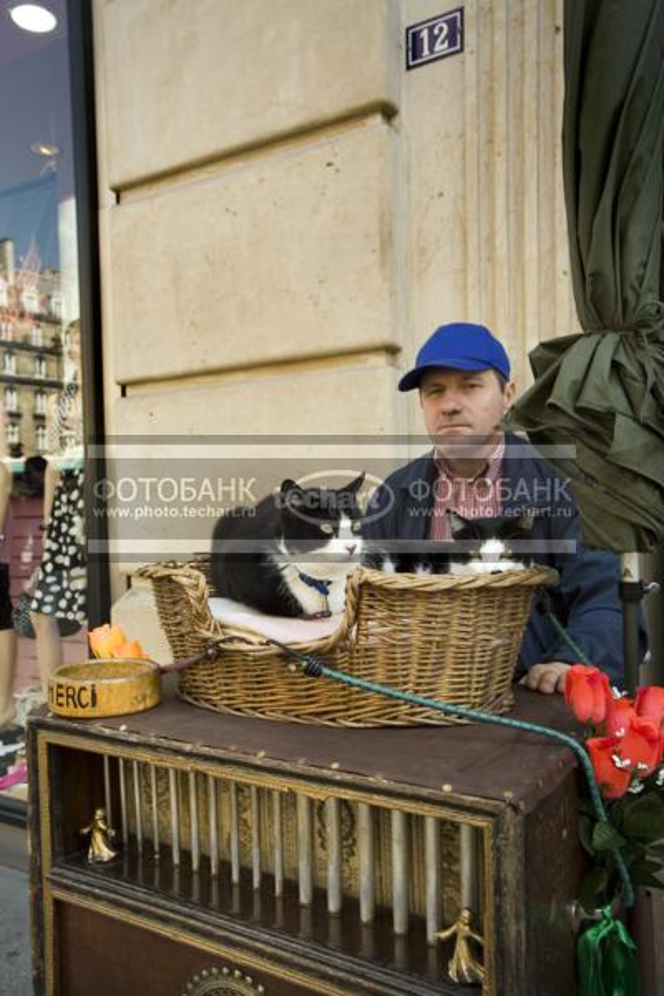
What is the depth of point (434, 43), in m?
1.94
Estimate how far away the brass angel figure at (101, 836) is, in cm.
118.2
